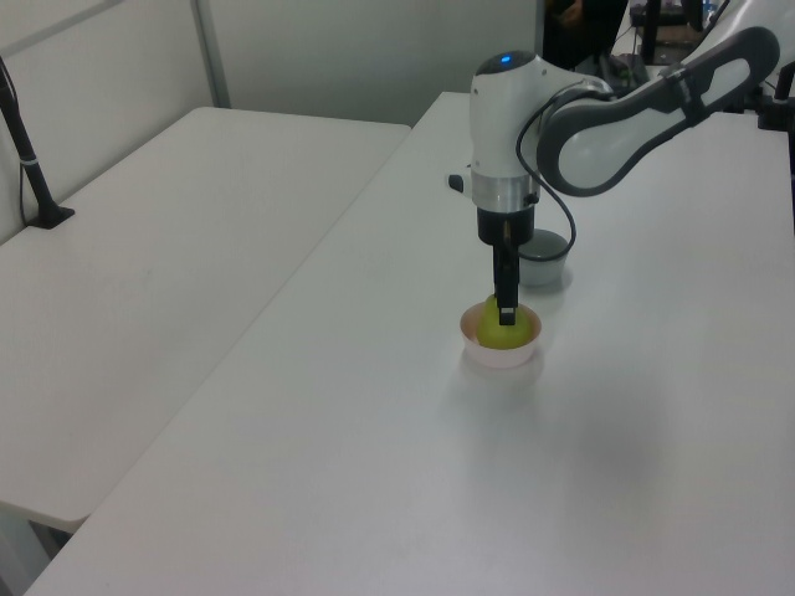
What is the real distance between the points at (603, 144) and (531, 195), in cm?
15.6
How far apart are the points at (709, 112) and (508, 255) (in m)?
0.298
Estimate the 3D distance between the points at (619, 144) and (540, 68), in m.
0.141
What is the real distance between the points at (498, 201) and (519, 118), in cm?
10.7
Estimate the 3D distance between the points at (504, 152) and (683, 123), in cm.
20.2
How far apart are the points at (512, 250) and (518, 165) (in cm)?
11.8
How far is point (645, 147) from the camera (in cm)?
79.7
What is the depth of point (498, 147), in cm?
89.2
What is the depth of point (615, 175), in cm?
81.1
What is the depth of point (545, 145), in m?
0.814
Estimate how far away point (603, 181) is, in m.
0.812
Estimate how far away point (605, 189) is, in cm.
83.0
